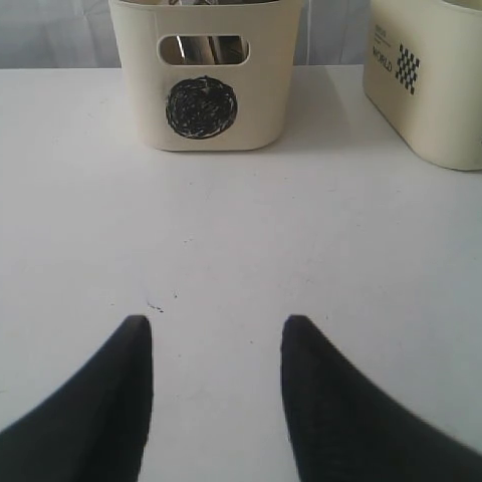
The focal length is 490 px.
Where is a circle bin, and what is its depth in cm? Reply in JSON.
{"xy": [193, 107], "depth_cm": 46.0}
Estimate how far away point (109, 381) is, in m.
0.086
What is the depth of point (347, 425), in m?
0.073
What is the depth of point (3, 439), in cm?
6.9
